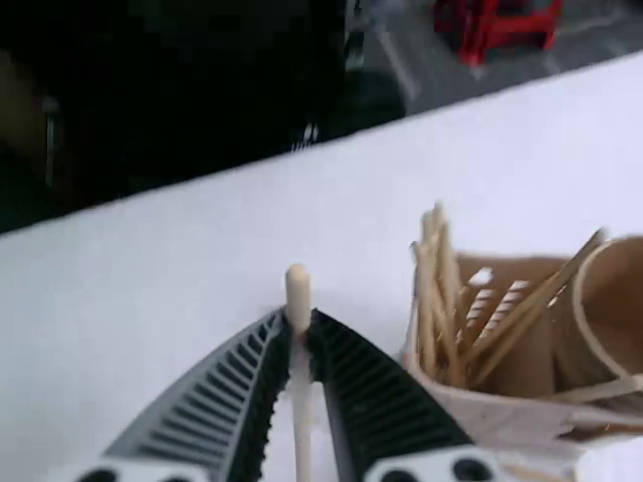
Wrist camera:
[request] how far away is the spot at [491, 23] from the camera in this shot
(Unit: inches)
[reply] 58.1
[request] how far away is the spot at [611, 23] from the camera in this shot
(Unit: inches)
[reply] 62.2
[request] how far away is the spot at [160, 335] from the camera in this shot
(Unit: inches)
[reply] 15.8
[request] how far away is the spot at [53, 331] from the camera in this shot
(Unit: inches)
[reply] 16.2
